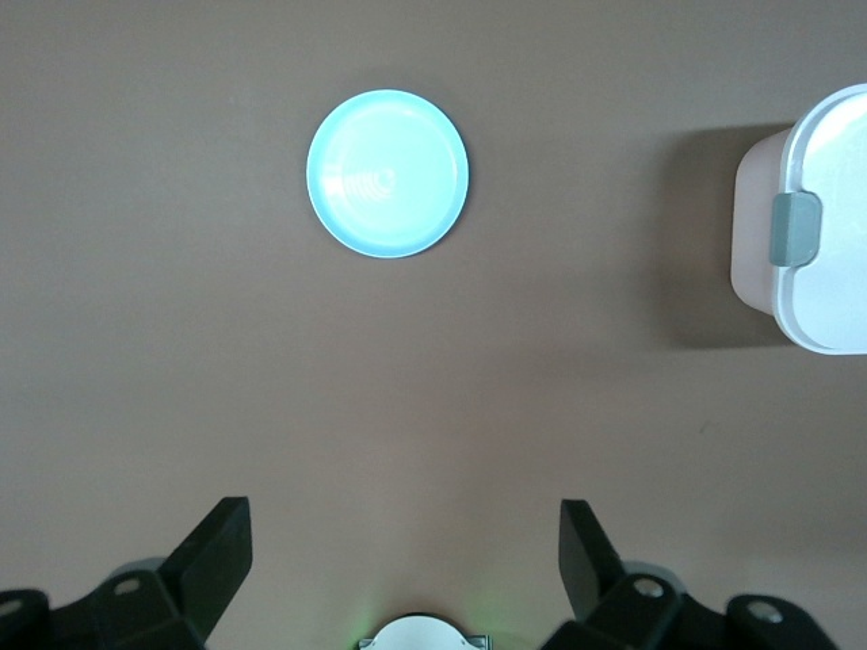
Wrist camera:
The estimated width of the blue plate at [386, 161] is 18.7 centimeters.
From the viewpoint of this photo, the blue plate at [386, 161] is 60.3 centimeters away.
